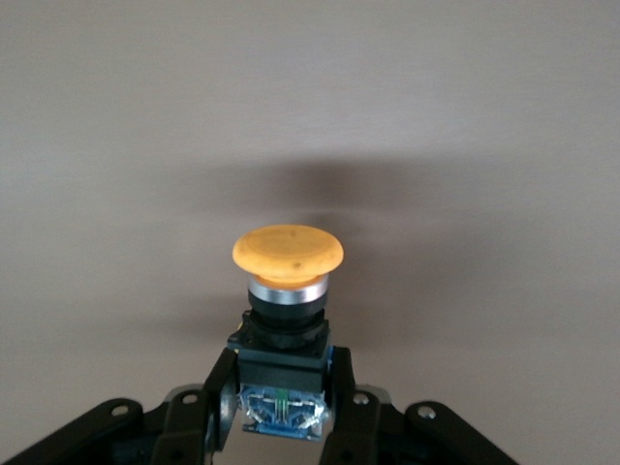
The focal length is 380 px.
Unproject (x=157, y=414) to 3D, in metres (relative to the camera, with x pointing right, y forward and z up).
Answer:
(-0.049, 0.117, -0.057)

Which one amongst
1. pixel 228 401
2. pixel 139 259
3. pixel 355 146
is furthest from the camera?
pixel 139 259

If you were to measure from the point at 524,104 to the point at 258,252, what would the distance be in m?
0.165

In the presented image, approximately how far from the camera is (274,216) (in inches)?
8.55

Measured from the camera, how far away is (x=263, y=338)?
137mm

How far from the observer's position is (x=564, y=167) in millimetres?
201

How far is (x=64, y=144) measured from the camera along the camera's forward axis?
218 millimetres

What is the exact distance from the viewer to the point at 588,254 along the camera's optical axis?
208mm

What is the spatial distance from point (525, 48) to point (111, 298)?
276 millimetres

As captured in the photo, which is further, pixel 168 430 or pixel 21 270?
pixel 21 270

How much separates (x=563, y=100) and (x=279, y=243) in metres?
0.171

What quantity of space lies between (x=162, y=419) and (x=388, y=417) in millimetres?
70

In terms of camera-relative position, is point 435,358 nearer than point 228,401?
No

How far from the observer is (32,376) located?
0.249m

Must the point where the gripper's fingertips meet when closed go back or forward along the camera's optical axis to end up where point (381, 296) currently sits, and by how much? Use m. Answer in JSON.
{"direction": "forward", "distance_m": 0.058}

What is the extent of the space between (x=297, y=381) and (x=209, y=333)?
115 mm

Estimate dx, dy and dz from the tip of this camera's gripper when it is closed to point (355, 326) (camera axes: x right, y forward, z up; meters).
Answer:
(0.036, 0.062, 0.004)

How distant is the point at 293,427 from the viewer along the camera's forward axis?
0.474ft

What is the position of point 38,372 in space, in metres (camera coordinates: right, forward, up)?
(-0.184, 0.249, -0.093)

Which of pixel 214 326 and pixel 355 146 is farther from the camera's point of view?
pixel 214 326

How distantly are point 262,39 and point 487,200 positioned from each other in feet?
0.495

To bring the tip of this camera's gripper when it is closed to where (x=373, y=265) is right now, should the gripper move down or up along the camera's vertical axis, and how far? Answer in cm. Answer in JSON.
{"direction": "up", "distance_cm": 4.1}

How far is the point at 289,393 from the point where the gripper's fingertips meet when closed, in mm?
25

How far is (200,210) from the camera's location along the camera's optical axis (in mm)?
220

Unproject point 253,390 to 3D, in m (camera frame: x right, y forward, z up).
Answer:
(-0.023, 0.142, -0.060)

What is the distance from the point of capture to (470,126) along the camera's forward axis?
0.657ft

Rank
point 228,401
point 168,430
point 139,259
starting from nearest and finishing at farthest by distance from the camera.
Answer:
point 168,430 → point 228,401 → point 139,259
